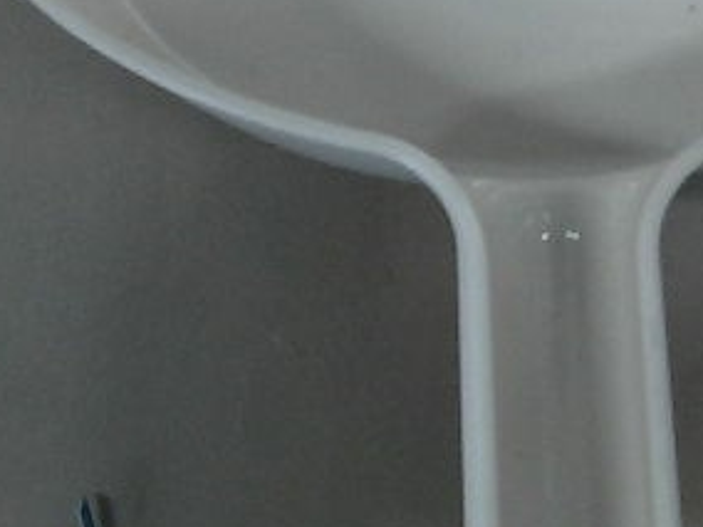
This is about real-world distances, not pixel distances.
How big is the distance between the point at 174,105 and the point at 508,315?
5.33 inches

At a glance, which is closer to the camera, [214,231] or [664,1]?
[664,1]

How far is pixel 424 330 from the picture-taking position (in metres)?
0.26

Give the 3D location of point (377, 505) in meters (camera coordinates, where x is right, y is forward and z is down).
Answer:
(0.006, 0.265, 0.056)

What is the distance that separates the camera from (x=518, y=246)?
16.0 centimetres

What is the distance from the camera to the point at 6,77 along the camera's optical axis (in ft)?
0.90

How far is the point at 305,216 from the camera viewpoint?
0.27 m

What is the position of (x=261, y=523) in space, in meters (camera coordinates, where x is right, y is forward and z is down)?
(-0.021, 0.268, 0.061)

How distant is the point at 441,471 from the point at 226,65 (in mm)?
104

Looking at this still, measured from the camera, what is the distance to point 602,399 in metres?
0.15

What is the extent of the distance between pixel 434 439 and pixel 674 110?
9.4 centimetres

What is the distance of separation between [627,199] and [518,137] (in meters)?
0.06

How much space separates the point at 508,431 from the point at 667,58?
9.6cm

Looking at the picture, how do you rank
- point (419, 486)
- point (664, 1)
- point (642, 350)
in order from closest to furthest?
point (642, 350) < point (664, 1) < point (419, 486)

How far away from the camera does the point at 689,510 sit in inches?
10.03

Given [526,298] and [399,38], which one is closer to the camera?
[526,298]

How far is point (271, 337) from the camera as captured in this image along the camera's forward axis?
26.8 centimetres

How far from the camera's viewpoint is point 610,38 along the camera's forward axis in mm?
217

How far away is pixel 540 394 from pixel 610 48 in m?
0.09

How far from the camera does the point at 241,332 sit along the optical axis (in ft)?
0.88

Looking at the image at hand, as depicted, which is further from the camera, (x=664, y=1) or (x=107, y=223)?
(x=107, y=223)

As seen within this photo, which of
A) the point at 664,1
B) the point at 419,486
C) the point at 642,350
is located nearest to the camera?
the point at 642,350

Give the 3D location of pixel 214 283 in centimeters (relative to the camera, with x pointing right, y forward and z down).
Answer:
(-3.1, 26.9, 0.5)
